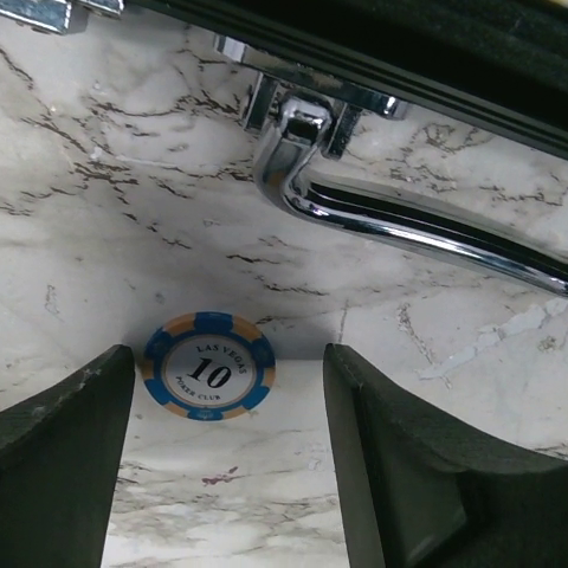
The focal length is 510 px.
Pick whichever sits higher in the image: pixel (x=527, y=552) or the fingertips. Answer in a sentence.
The fingertips are higher in the image.

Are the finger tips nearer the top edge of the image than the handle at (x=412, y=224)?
No.

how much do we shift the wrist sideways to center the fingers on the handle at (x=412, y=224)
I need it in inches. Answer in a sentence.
Relative to the jaws, the side-to-side position of the handle at (x=412, y=224) is 1.8 inches right.

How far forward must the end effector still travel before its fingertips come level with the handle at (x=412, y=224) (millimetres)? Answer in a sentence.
The approach-axis offset between the TCP and the handle at (x=412, y=224) is 10 millimetres.

